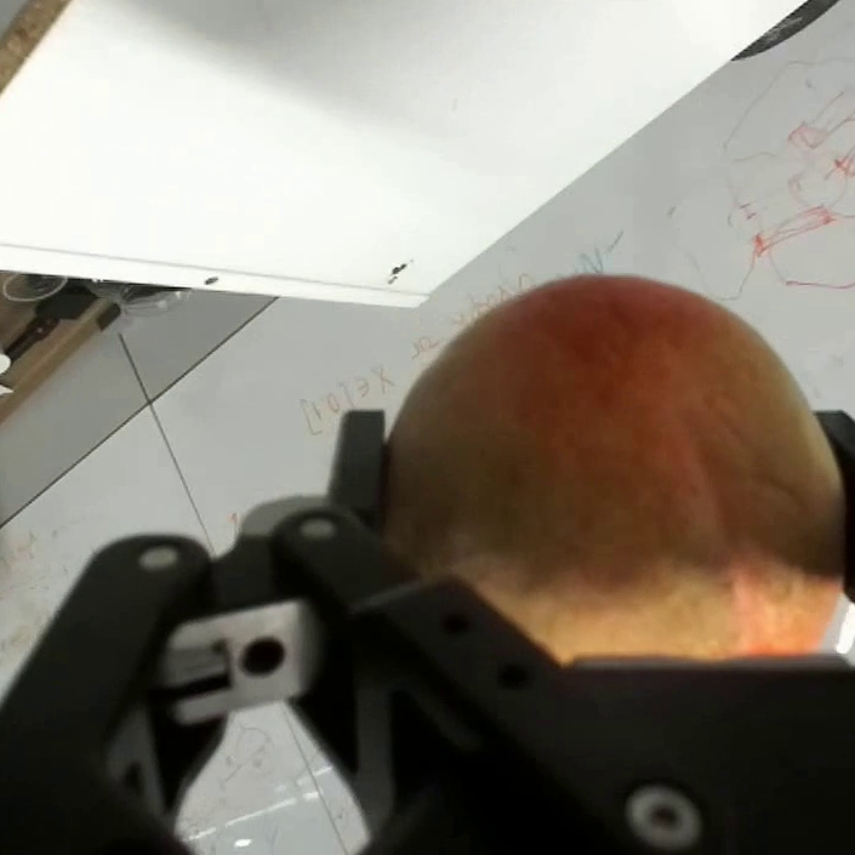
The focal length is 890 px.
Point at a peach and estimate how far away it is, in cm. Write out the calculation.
Pixel: (615, 432)
Edges: (388, 471), (837, 464)
Size in pixels = √((837 − 388)² + (471 − 464)²) = 449 px
True size ≈ 7.2 cm
Distance from the camera = focal length × true size / size in pixels = 890 × 7.2 / 449 = 14.3 cm
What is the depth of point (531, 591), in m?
0.128
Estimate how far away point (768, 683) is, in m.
0.092
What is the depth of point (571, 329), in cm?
14.3
